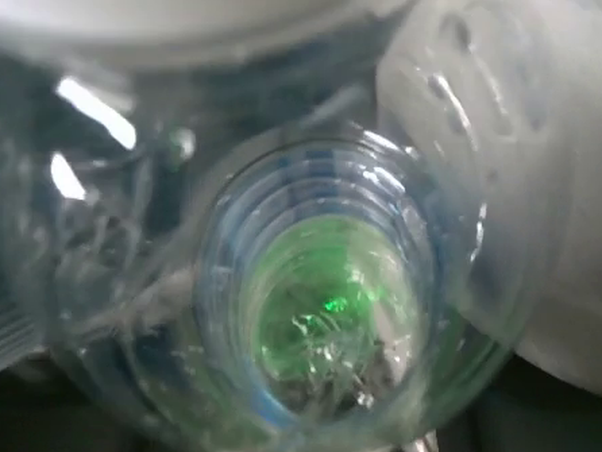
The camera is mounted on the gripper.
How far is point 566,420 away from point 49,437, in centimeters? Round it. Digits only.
4
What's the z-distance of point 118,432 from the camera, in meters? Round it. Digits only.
0.06
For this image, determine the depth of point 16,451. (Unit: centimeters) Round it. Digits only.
5
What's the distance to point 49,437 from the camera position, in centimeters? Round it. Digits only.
5
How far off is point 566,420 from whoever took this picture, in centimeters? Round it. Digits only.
4
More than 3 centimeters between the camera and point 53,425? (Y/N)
Y
